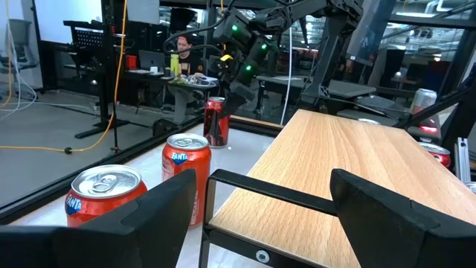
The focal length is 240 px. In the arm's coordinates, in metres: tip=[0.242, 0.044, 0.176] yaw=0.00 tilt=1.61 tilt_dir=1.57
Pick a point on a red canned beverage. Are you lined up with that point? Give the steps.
Red canned beverage: at (187, 152)
Where the gripper would land, going straight down: (248, 250)
Error right in the image ≈ -0.066 m
Error up in the image ≈ 0.178 m
Image right, in the arm's axes = (cos(yaw), sin(yaw)) = (cos(0.00), sin(0.00)) = (1.000, 0.000)
Image up, in the arm's axes = (-sin(yaw), cos(yaw)) = (0.000, 1.000)
Move = error right × image right + error up × image up = -0.066 × (1.000, 0.000) + 0.178 × (0.000, 1.000) = (-0.066, 0.178) m
Target = tip + move = (0.242, 0.044) + (-0.066, 0.178) = (0.176, 0.222) m
Length of the move = √((-0.066)² + 0.178²) = 0.190 m
Lined up (within 0.02 m)? 0.190 ≥ 0.02, so no
